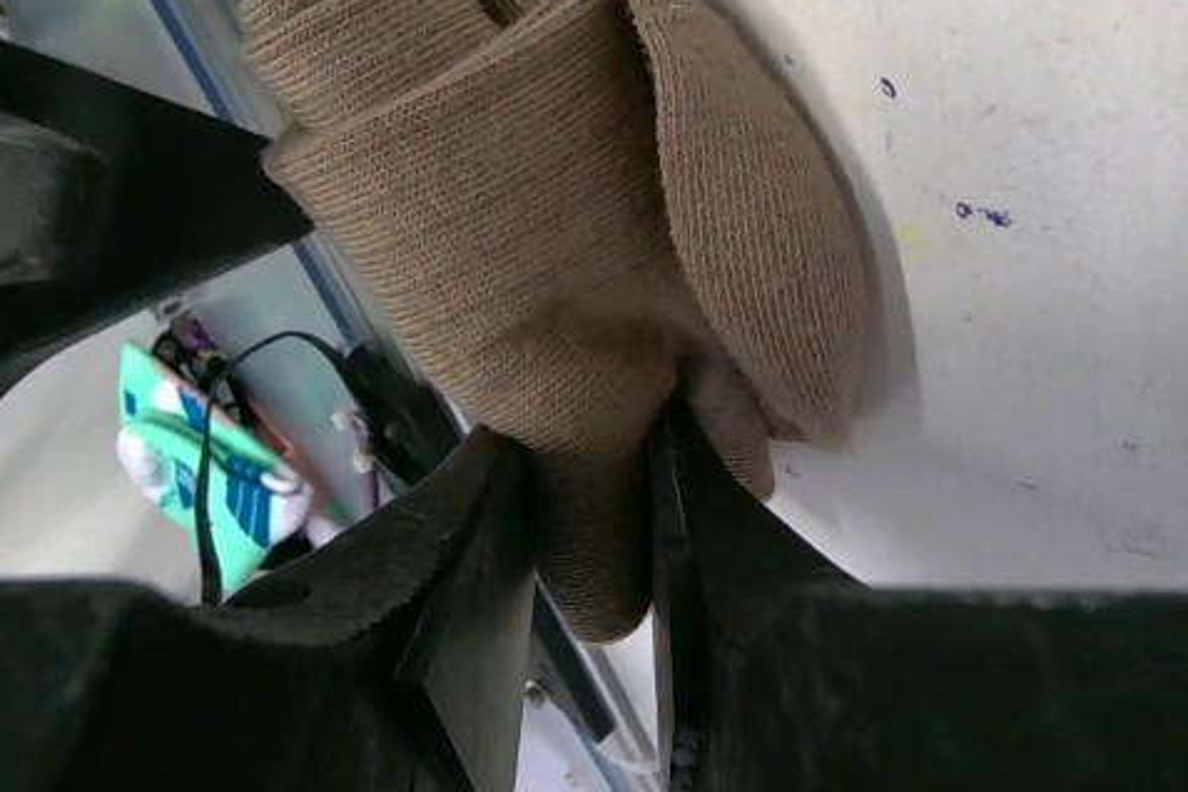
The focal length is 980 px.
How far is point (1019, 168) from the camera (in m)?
0.093
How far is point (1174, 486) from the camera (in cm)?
10.1
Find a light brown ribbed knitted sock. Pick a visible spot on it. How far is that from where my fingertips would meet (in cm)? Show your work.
Where the fingertips would meet: at (597, 411), depth: about 14.9 cm
Light brown ribbed knitted sock: at (594, 217), depth: about 11.1 cm
Forward = object depth - fingertip depth = 11.1 - 14.9 = -3.8 cm
Right of the fingertips: about 0.1 cm
Down from the fingertips: about -2.7 cm
Total distance = sqrt(forward^2 + right^2 + down^2) = sqrt((-3.8)^2 + 0.1^2 + (-2.7)^2) = 4.7 cm
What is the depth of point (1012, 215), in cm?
9.7
